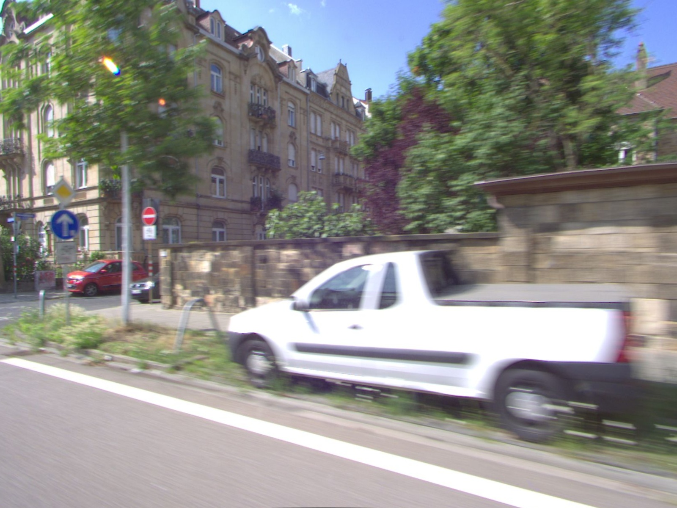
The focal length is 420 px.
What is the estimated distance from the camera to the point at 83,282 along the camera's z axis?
1792 centimetres

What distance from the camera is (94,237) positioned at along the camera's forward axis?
24.2 meters

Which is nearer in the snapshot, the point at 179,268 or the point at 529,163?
the point at 529,163

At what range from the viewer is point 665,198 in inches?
249

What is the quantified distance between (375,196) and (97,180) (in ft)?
60.1

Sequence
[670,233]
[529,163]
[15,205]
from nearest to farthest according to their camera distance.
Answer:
[670,233], [529,163], [15,205]

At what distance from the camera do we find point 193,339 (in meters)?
7.22

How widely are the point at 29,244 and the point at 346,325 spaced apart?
21.6 metres

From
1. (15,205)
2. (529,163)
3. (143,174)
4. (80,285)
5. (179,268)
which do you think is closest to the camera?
(143,174)

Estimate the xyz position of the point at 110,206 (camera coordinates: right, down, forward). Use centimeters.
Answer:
(-1338, -267, 2385)

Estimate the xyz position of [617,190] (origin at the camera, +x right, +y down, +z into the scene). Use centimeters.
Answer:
(429, -94, 661)

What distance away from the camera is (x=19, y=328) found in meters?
8.71

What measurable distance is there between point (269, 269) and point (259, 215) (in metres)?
23.0

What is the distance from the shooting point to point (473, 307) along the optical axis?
147 inches

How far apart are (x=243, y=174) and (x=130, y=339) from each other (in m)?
26.1

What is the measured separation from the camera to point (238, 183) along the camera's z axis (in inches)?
1236

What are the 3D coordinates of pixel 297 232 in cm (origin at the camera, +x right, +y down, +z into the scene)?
(-141, -70, 1427)

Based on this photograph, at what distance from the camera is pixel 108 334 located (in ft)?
23.8

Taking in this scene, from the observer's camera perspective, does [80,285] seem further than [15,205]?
No

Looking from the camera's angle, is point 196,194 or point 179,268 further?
point 179,268

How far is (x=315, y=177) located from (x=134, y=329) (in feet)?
112

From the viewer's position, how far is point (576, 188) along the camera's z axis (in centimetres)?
676

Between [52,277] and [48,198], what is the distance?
1033 centimetres
